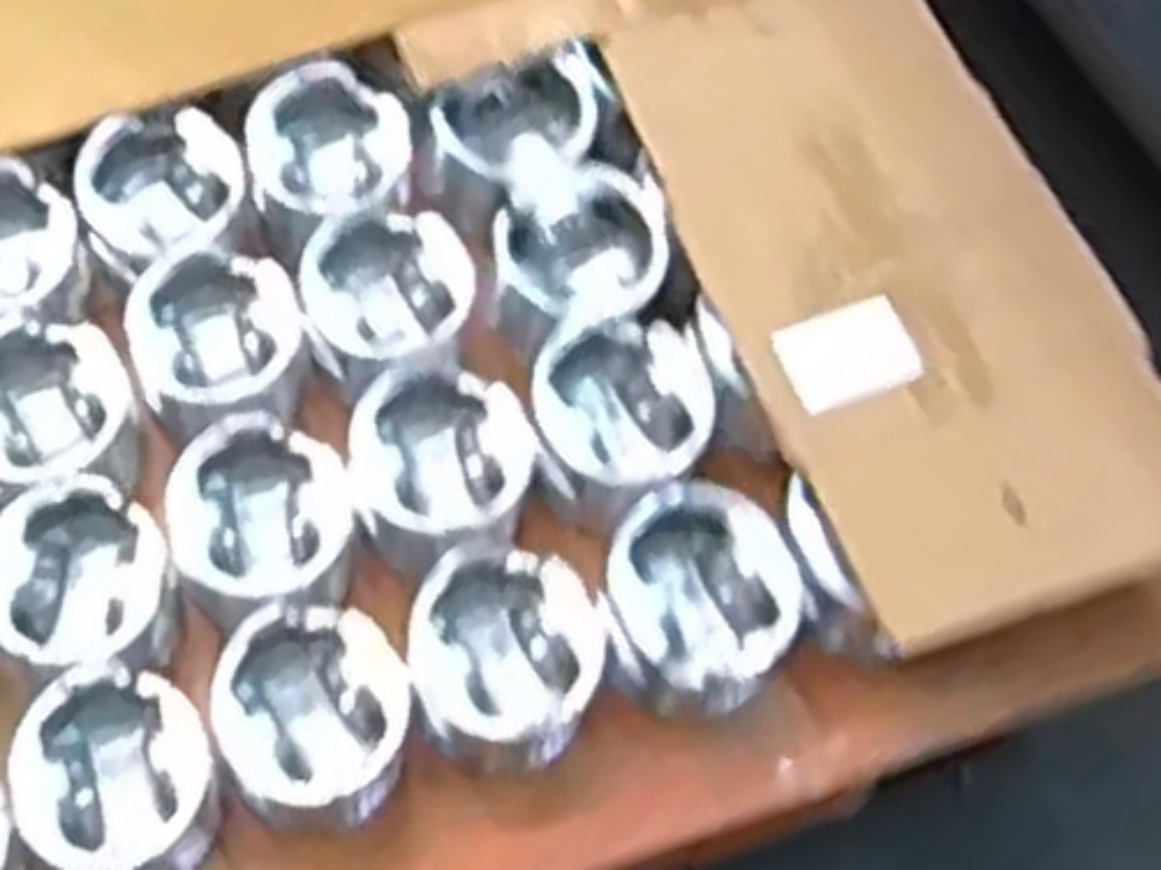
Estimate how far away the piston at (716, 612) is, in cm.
107.9
